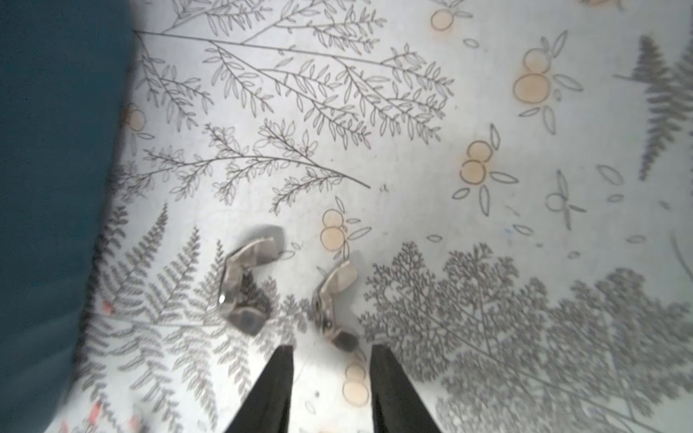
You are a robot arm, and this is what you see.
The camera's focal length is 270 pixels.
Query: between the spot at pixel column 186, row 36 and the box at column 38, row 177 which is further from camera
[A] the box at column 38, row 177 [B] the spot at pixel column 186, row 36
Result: [B]
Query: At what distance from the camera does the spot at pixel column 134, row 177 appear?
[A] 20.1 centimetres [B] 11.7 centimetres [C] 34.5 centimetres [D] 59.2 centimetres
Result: [B]
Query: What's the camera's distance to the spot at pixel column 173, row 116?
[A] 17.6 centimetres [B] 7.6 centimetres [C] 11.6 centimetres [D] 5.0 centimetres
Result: [C]
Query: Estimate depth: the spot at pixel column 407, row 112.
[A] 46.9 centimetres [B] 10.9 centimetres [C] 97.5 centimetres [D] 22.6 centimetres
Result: [B]
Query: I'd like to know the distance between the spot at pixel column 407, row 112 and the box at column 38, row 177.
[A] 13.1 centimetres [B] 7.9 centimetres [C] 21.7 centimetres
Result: [A]
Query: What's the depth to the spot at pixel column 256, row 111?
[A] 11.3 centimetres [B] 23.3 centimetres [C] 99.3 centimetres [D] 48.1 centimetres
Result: [A]
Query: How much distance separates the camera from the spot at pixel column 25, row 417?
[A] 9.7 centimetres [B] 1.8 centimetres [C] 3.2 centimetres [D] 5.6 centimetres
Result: [A]
